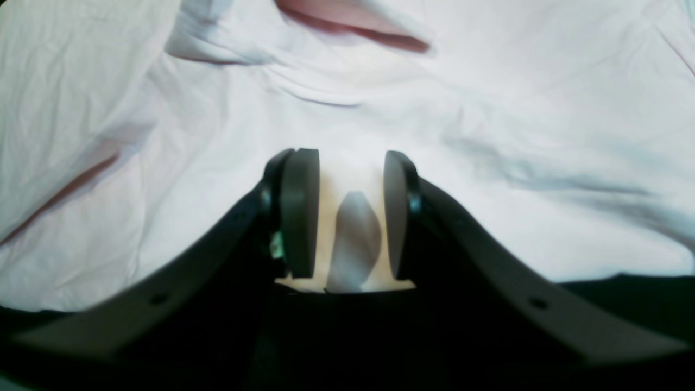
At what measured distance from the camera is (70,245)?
22.5 centimetres

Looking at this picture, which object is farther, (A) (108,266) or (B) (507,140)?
(A) (108,266)

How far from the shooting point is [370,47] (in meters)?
0.17

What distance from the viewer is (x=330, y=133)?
173mm

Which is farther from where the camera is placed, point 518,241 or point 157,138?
point 157,138

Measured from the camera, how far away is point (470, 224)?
0.257ft

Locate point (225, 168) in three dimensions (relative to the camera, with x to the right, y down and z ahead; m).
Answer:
(-0.079, -0.018, 0.192)

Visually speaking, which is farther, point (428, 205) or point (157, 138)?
point (157, 138)

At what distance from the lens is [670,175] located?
0.418 ft

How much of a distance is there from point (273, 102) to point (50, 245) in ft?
0.71

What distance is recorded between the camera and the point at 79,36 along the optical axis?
0.24 m

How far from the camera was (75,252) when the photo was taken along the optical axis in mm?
222

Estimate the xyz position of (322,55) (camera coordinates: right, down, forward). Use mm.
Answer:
(-15, -82, 174)

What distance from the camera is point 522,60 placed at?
14.7 centimetres

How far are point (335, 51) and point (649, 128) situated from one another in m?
0.16

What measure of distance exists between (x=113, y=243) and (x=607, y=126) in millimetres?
305

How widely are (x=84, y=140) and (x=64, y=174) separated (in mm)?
33

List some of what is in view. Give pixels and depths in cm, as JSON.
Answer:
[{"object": "wrinkled T-shirt", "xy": [488, 109], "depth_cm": 14.8}]
